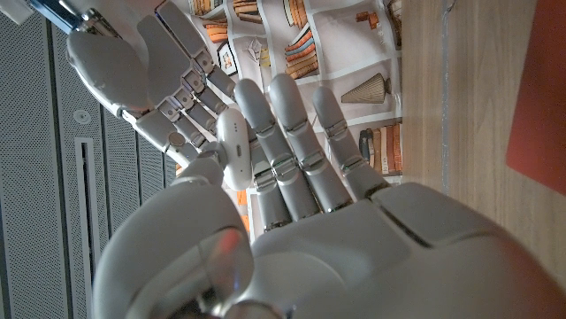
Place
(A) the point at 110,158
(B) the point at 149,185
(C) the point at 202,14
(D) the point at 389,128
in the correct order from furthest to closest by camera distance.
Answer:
(B) the point at 149,185 → (A) the point at 110,158 → (C) the point at 202,14 → (D) the point at 389,128

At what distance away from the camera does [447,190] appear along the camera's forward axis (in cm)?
29.7

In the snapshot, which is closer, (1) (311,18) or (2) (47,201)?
(1) (311,18)

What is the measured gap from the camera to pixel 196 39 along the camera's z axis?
0.657 ft

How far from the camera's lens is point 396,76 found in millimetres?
540

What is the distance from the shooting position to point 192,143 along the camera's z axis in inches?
9.47

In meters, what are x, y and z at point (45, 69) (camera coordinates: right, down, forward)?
(-1.131, -0.423, 0.956)

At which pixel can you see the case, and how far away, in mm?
(234, 146), 118 mm

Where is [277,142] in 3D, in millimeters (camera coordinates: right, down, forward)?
(-1, -12, 115)

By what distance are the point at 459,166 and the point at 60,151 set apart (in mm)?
1543

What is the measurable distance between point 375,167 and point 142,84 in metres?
0.581

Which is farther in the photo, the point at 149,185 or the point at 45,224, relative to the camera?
the point at 149,185

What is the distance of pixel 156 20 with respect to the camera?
180mm

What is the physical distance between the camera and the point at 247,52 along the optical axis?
68.7cm

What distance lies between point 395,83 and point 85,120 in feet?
4.940

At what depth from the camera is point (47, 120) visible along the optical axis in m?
0.960

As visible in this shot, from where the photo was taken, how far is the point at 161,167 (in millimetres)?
1530

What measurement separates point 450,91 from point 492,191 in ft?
0.484
